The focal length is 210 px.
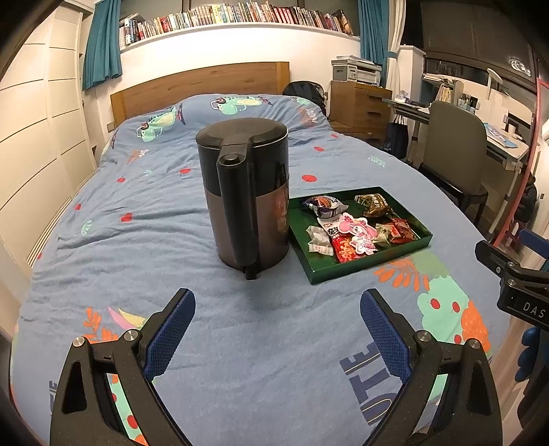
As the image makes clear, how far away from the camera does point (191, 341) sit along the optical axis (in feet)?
0.852

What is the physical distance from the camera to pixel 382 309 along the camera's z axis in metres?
0.086

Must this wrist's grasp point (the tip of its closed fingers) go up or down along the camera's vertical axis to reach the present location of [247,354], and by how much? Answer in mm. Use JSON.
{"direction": "down", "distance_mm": 131}

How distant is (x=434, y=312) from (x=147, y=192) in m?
0.794

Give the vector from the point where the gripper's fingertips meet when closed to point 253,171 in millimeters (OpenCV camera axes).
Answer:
(-26, -105, 109)

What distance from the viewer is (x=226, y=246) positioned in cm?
34.7

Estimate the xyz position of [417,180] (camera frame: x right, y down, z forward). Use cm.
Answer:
(50.9, -18.2, 61.3)

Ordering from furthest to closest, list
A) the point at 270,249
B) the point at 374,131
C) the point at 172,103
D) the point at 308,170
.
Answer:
the point at 374,131, the point at 172,103, the point at 308,170, the point at 270,249

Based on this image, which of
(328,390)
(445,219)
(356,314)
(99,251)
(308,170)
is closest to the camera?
(328,390)

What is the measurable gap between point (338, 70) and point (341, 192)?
175.1 cm

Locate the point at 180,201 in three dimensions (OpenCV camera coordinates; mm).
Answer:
(-255, -81, 524)

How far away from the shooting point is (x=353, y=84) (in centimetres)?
137.4

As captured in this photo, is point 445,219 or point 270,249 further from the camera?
point 445,219

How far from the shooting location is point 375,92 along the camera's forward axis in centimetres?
142.4

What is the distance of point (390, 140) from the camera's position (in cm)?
149.9

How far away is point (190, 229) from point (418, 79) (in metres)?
2.276

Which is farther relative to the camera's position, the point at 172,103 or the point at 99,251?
the point at 172,103

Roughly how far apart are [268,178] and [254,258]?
105mm

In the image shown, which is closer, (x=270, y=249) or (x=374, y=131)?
(x=270, y=249)

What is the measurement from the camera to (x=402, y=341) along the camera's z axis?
0.064 m

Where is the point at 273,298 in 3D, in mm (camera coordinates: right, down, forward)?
(-2, 105, 317)

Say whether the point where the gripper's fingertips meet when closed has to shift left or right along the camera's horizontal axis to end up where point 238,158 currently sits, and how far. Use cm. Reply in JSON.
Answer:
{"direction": "left", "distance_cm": 3.4}

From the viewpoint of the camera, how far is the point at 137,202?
53.7 cm

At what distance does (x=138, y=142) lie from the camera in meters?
1.025

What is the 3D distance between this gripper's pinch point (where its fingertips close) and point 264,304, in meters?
0.195

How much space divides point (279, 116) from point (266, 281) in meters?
1.073

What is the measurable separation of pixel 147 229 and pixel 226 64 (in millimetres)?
1589
